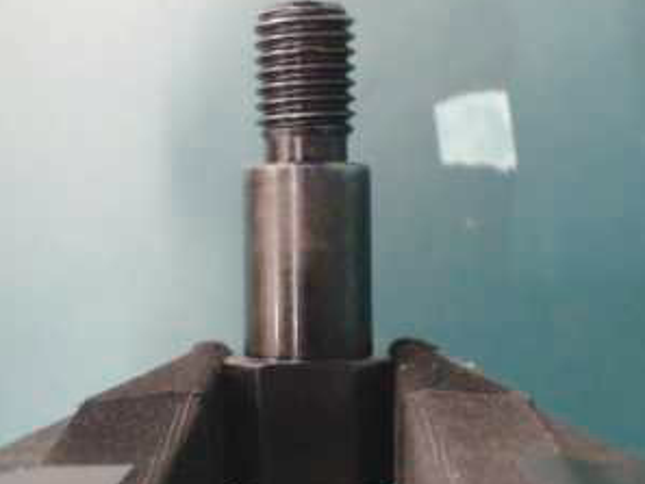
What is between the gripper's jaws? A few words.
A dark metal part

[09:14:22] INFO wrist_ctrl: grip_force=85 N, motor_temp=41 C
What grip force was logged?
The logged grip force was 85 N.

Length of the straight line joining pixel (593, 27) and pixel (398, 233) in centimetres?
The Euclidean distance from pixel (593, 27) to pixel (398, 233) measures 4.0 cm.

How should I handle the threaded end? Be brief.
Gently, without knocking the threads.

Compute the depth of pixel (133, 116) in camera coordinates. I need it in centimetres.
Along the camera's viewing axis, pixel (133, 116) is 20.6 cm out.

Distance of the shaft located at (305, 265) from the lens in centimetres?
Along the camera's viewing axis, the shaft located at (305, 265) is 14.6 cm out.

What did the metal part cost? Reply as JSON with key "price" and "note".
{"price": null, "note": "can't tell from the photo"}

